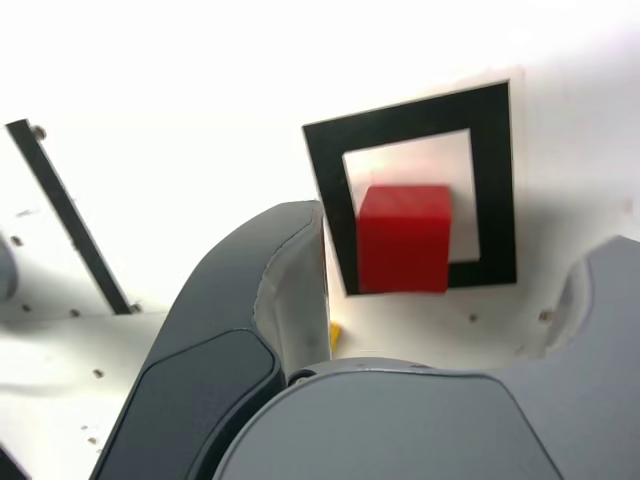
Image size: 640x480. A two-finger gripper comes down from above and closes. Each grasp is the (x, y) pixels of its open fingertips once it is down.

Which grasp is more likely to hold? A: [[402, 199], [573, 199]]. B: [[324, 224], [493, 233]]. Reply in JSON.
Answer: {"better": "B", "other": "finger_hits_object"}

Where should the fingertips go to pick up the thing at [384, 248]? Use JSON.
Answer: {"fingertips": [[345, 227], [469, 229]]}

